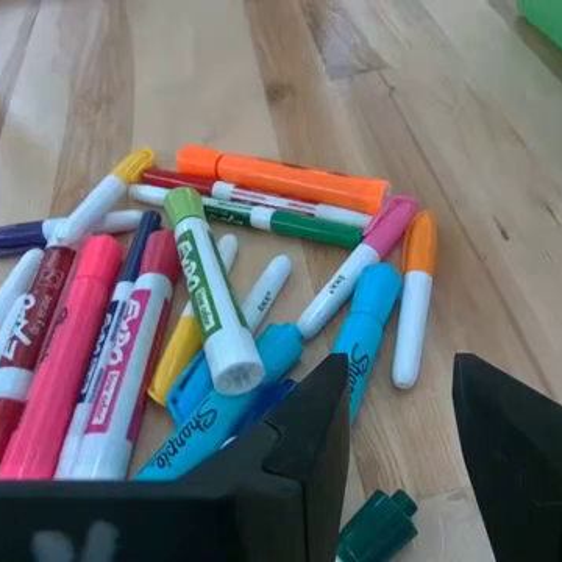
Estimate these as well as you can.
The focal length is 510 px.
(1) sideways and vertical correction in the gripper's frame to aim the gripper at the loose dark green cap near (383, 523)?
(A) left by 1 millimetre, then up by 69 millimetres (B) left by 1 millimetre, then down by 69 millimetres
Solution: B
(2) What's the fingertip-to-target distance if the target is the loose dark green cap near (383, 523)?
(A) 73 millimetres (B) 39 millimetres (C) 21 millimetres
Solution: A
